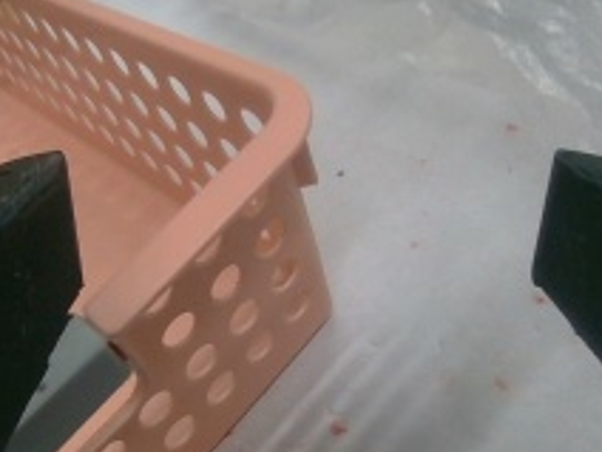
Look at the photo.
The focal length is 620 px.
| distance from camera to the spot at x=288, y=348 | 7.0in. |
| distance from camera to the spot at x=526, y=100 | 9.1in. |
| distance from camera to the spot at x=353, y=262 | 8.0in. |
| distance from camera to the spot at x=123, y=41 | 6.8in. |
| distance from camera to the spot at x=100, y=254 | 9.1in. |
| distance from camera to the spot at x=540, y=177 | 8.2in. |
